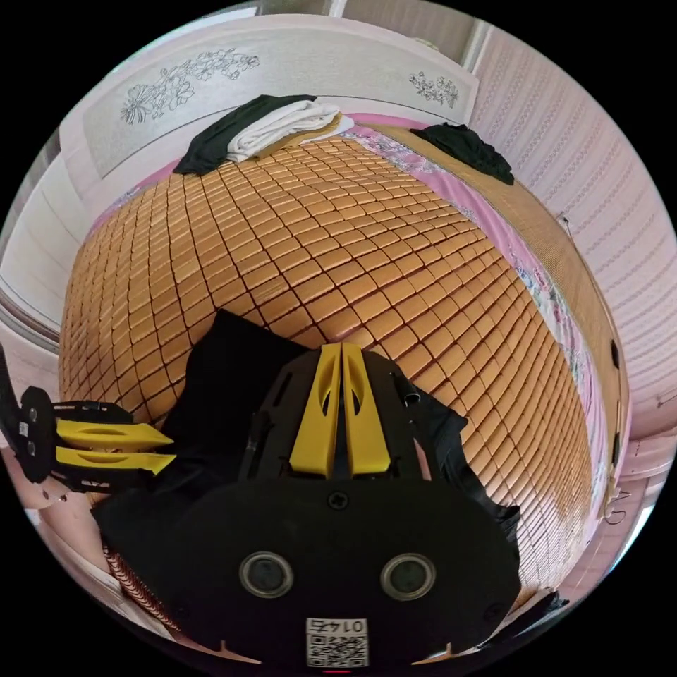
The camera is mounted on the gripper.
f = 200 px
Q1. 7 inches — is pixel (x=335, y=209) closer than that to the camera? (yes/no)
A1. No

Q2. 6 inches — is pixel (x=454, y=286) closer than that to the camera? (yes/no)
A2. No

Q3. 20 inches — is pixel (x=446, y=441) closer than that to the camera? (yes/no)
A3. Yes

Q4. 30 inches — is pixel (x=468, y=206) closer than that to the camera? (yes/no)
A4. Yes

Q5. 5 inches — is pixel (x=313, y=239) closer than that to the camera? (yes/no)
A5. No

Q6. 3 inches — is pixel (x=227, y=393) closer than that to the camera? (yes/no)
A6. No

